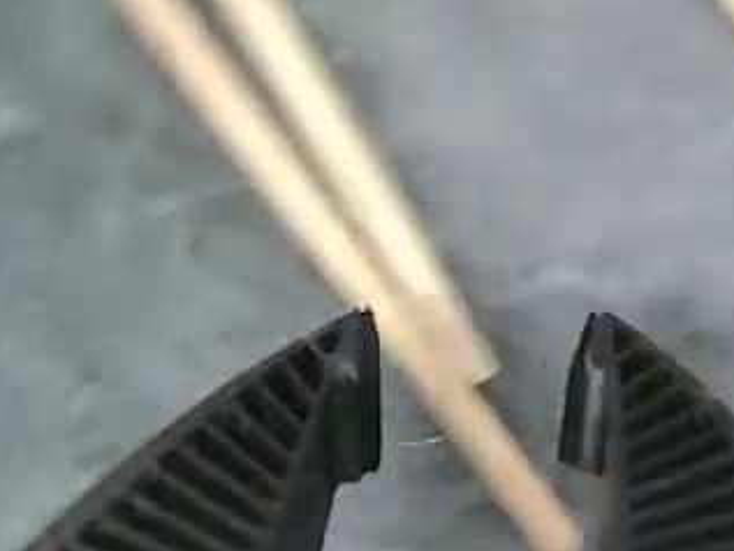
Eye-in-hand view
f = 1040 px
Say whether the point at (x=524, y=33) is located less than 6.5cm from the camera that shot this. no
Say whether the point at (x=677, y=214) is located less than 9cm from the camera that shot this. no
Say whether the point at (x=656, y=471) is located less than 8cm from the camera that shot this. no
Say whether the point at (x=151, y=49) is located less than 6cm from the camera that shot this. no
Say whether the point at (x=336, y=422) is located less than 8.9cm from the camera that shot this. no
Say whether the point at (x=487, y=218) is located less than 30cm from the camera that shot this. yes
